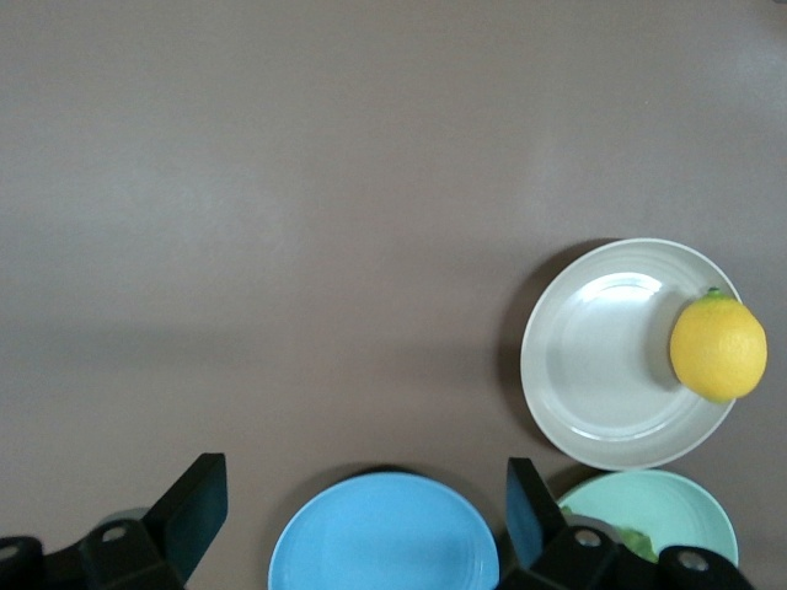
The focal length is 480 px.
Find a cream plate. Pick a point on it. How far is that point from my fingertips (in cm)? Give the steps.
Where the fingertips would meet: at (367, 480), depth ~ 16.4 cm
Cream plate: at (605, 396), depth ~ 41.6 cm
Ahead = object depth - fingertip depth = 41.6 - 16.4 = 25.2 cm
Right of the fingertips ~ 19.3 cm
Down from the fingertips ~ 2.2 cm
Distance = sqrt(ahead**2 + right**2 + down**2) = sqrt(25.2**2 + 19.3**2 + 2.2**2) = 31.8 cm
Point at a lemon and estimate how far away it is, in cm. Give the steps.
Pixel: (717, 341)
Edges: (684, 384), (753, 315)
Apparent size = sqrt((753 - 684)**2 + (384 - 315)**2) = 98 px
True size ~ 7.3 cm
Distance from the camera = focal length * true size / apparent size = 480 * 7.3 / 98 = 35.8 cm
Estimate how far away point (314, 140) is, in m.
0.38
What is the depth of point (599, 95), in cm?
38.9
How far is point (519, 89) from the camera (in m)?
0.38
